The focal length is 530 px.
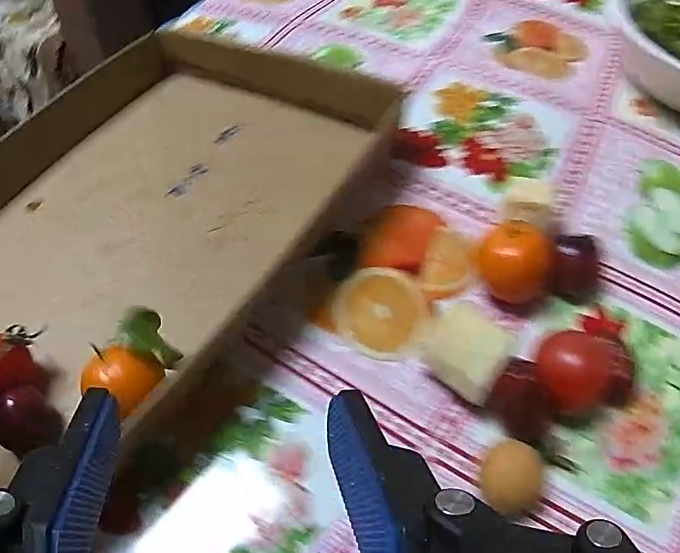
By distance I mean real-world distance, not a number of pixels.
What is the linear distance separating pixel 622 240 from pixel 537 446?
0.415ft

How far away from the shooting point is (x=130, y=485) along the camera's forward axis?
192mm

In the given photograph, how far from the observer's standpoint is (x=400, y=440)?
0.205m

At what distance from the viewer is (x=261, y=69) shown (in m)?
0.329

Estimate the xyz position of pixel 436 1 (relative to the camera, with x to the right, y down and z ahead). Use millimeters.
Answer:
(95, -237, 420)

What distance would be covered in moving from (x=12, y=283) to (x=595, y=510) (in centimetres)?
30.5

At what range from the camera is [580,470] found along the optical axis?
19.0 cm

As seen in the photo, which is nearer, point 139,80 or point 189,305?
point 189,305

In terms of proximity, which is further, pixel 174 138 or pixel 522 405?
pixel 174 138

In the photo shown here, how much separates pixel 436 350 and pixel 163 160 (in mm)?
205

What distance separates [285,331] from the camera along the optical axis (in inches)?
9.36

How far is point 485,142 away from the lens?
310 mm

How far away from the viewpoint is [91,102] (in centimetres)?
33.0

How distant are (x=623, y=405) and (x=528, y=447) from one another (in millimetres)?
62

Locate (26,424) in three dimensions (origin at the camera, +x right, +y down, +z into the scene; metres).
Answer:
(-0.125, 0.063, 0.185)

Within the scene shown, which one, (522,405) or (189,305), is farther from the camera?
(189,305)

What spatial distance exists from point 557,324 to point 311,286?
119 mm

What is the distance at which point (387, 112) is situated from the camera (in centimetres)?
30.0

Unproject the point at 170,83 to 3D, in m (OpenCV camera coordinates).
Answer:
(-0.122, -0.146, 0.367)

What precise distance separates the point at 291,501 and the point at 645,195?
0.829 feet

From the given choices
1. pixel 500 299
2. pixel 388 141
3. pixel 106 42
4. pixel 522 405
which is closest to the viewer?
pixel 522 405

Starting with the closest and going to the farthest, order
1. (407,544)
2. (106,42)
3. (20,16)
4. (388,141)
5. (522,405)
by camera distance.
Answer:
(407,544) → (522,405) → (388,141) → (106,42) → (20,16)

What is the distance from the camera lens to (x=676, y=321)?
22.7 cm
